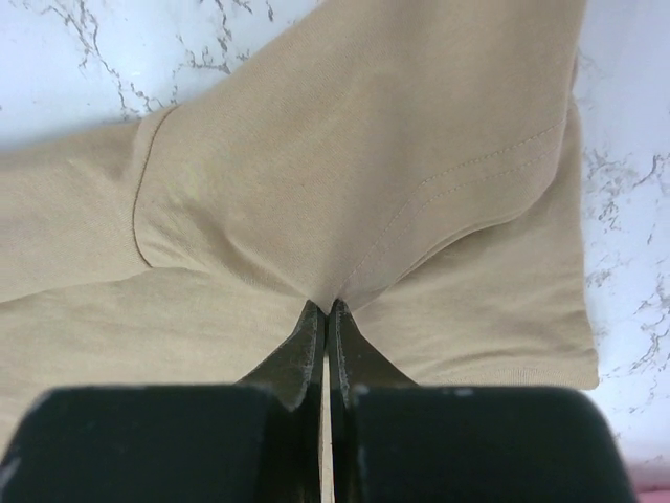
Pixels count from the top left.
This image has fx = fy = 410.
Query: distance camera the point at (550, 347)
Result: I'd say 192 millimeters.
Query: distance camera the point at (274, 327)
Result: I'd say 192 millimeters.
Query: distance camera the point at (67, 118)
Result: I'd say 163 millimeters.
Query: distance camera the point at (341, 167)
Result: I'd say 153 millimeters.
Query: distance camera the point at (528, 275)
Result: I'd say 176 millimeters.
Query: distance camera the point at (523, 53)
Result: I'd say 140 millimeters.
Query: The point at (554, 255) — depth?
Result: Its depth is about 173 millimeters.
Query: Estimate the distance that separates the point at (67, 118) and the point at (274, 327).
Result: My estimate is 123 millimeters.
